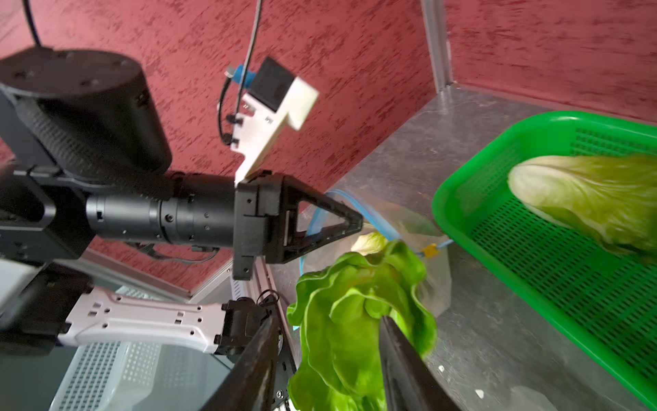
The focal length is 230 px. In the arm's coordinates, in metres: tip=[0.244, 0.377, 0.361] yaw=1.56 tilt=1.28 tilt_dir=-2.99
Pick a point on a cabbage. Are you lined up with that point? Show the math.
Cabbage: at (594, 194)
Spot straight below the gripper: (448, 410)
Gap right in the picture ~ 0.248 m
Gap up in the picture ~ 0.179 m
Picture right, in the arm's axes = (cos(yaw), sin(yaw)) = (cos(1.56), sin(1.56)) = (0.011, 1.000)
Picture up, in the arm's axes = (-sin(yaw), cos(yaw)) = (-1.000, 0.011)
Move = gap right * picture right + gap up * picture up = 0.248 * (0.011, 1.000) + 0.179 * (-1.000, 0.011) = (-0.176, 0.250) m
New position = tip + move = (0.244, 0.377) + (-0.176, 0.250) = (0.068, 0.627) m
Length of the move = sqrt((-0.176)**2 + 0.250**2) = 0.306 m
Lined up (within 0.02 m)? 0.306 >= 0.02, so no
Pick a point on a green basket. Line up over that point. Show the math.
Green basket: at (592, 291)
Spot straight below the gripper: (448, 410)
Gap right in the picture ~ 0.216 m
Gap up in the picture ~ 0.104 m
Picture right, in the arm's axes = (cos(yaw), sin(yaw)) = (cos(1.56), sin(1.56)) = (0.011, 1.000)
Picture up, in the arm's axes = (-sin(yaw), cos(yaw)) = (-1.000, 0.011)
Move = gap right * picture right + gap up * picture up = 0.216 * (0.011, 1.000) + 0.104 * (-1.000, 0.011) = (-0.102, 0.217) m
New position = tip + move = (0.244, 0.377) + (-0.102, 0.217) = (0.142, 0.594) m
Length of the move = sqrt((-0.102)**2 + 0.217**2) = 0.240 m
Lined up before the move (within 0.02 m)? 0.240 >= 0.02, so no
